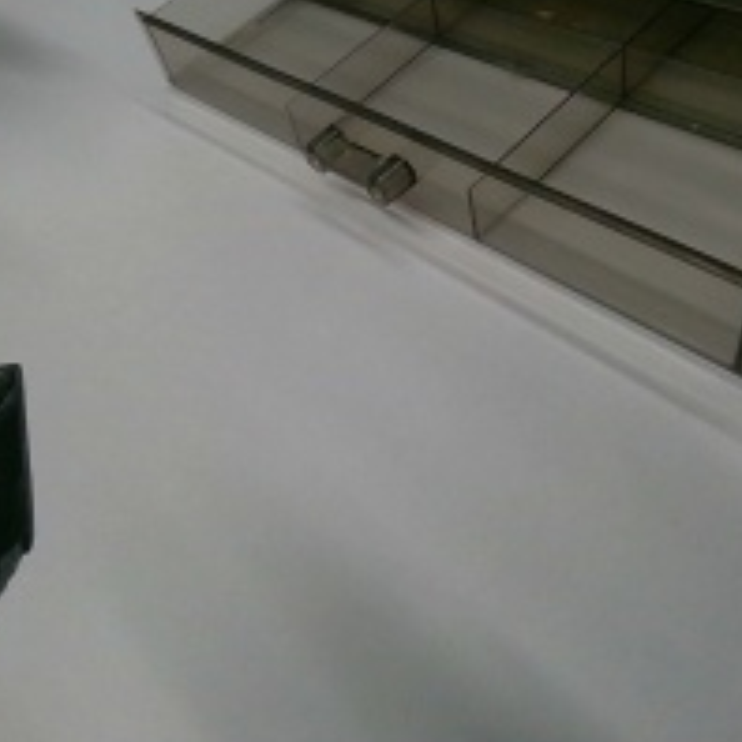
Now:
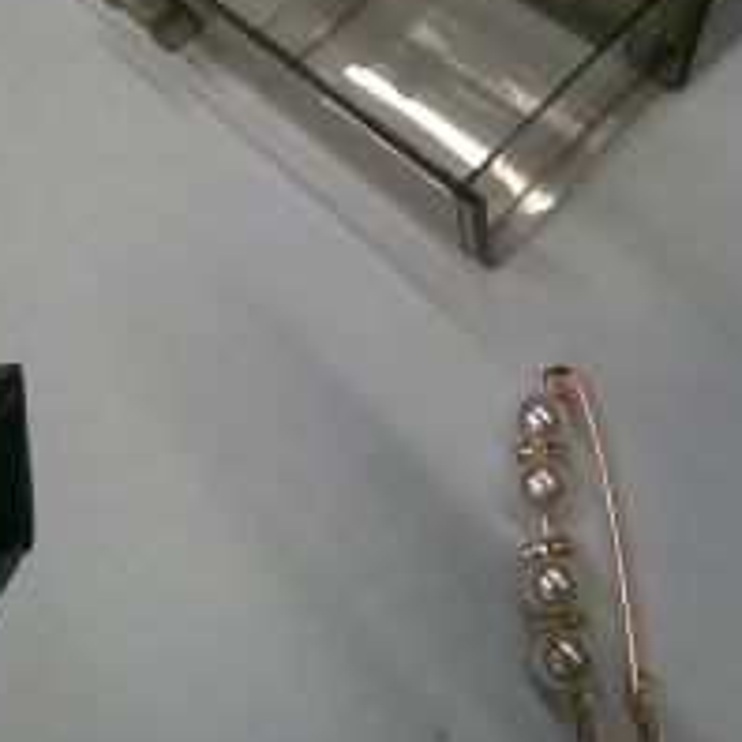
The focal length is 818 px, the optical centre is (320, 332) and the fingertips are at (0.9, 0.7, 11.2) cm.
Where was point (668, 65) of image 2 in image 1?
out of view
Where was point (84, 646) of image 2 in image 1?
out of view
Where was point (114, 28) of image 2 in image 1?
[314, 197]
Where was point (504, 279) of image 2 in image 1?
out of view
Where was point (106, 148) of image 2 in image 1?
[318, 299]
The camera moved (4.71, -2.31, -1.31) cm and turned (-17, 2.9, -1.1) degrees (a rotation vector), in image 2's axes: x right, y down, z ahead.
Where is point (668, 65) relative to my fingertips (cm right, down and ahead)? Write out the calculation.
Same point in image 1: out of view, so can't triangulate
Estimated depth ≈ 18.6 cm
Right of the camera = (x − centre x) × depth / focal length = (668 − 320) × 18.6 / 818 = 7.9 cm
Down from the camera = (y − centre y) × depth / focal length = (65 − 332) × 18.6 / 818 = -6.1 cm
Offset = (right, down, depth) − fingertips = (7.9, -6.1, 18.6) − (0.9, 0.7, 11.2) = (7.0, -6.8, 7.4) cm
Between the fingers? no
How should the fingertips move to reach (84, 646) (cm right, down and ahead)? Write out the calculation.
Same point in image 1: out of view, so can't triangulate
Estimated depth ≈ 16.9 cm
Right of the camera = (x − centre x) × depth / focal length = (84 − 320) × 16.9 / 818 = -4.9 cm
Down from the camera = (y − centre y) × depth / focal length = (646 − 332) × 16.9 / 818 = 6.5 cm
Offset = (right, down, depth) − fingertips = (-4.9, 6.5, 16.9) − (0.9, 0.7, 11.2) = (-5.8, 5.8, 5.7) cm
Between the fingers? no
